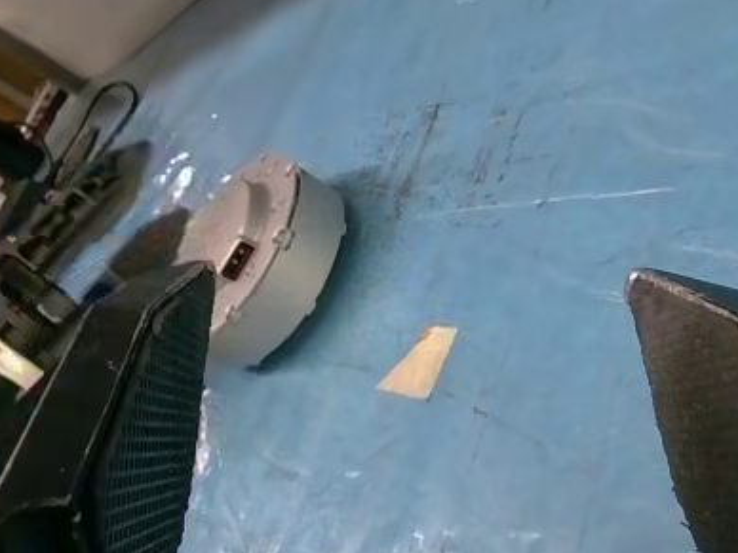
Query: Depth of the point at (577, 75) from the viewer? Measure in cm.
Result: About 25.6cm
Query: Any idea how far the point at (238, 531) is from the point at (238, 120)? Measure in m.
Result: About 0.335m
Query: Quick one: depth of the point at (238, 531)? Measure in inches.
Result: About 11.1in
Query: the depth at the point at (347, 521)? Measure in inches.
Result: About 9.5in
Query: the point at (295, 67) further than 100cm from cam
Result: No
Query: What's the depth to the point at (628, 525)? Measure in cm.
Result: About 17.0cm
